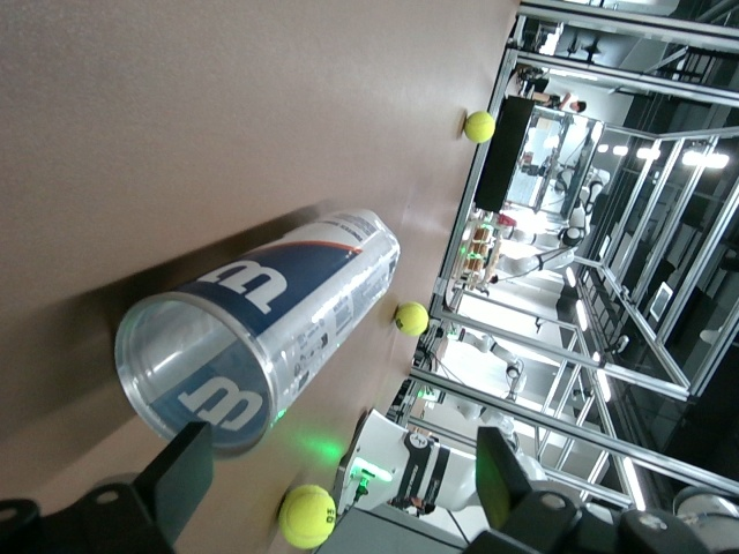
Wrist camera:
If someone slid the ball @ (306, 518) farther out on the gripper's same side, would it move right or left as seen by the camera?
Left.
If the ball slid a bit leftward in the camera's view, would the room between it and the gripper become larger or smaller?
Larger.
